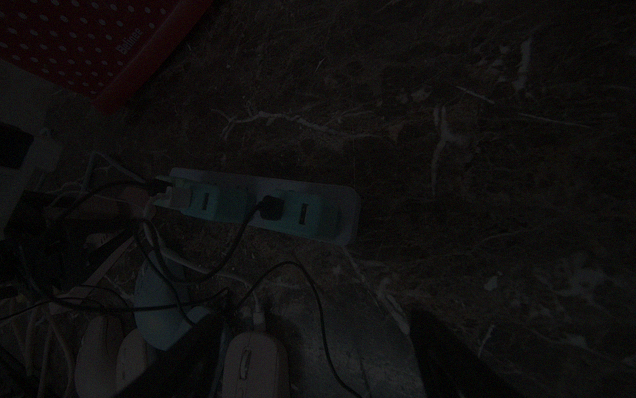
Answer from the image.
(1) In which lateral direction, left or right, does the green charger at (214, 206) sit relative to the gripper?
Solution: left
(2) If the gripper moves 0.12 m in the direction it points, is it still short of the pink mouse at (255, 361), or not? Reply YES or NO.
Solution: NO
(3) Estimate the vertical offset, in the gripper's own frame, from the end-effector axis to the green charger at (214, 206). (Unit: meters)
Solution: up 0.006
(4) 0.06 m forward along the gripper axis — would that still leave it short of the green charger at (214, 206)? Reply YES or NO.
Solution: YES
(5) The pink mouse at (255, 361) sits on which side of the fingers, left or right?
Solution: left
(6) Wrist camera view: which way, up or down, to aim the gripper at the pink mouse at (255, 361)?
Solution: down
